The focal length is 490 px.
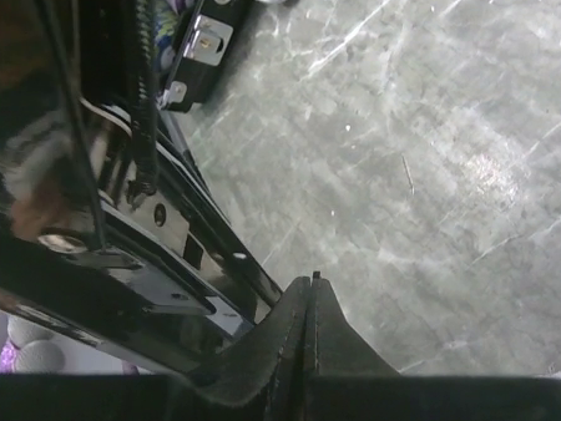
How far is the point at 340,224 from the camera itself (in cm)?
25.1

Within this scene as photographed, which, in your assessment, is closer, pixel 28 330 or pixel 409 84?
pixel 409 84

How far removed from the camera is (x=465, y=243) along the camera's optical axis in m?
0.193

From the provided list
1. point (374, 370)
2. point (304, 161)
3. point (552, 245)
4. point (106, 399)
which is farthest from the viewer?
point (304, 161)

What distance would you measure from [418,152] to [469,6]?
6.4 cm

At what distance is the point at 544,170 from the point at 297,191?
0.140 meters

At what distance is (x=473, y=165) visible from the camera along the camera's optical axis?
19.3cm

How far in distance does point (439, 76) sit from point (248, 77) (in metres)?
0.150

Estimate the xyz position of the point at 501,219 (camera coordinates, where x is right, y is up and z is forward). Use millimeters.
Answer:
(85, -4, 182)

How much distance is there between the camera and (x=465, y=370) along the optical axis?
18.9 cm

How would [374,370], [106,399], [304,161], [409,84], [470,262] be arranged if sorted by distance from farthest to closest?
[304,161]
[409,84]
[470,262]
[374,370]
[106,399]

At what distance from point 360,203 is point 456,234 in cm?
5.7

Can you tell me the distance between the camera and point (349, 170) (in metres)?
0.248

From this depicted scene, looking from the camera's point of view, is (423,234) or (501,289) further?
(423,234)

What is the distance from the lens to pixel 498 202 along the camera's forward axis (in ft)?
0.601

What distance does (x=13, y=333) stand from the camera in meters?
0.585

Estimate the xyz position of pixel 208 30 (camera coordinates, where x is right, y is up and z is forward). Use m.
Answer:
(-0.044, 0.112, 0.314)

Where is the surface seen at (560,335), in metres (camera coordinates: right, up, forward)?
(0.098, -0.044, 0.161)

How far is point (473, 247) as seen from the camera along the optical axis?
0.190 m

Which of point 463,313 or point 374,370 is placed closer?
point 374,370

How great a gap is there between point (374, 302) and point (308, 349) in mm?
146

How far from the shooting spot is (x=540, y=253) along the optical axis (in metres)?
0.169
